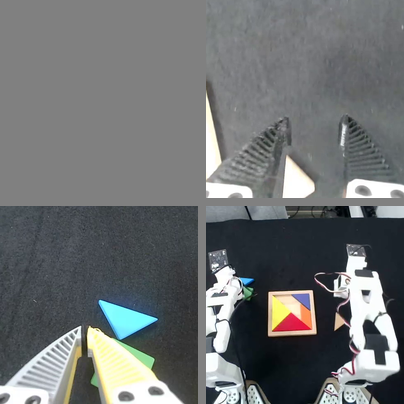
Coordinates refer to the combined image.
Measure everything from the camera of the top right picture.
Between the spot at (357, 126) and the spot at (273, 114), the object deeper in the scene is the spot at (273, 114).
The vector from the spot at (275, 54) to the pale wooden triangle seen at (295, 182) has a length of 9.8cm.
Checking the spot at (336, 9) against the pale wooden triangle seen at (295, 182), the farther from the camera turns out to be the pale wooden triangle seen at (295, 182).
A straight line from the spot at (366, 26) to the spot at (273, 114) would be 9.1cm long.
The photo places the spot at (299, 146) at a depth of 16.3cm.
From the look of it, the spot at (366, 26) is 14.0cm from the camera.
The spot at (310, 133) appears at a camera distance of 16.0cm.
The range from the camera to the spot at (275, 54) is 14.6cm.
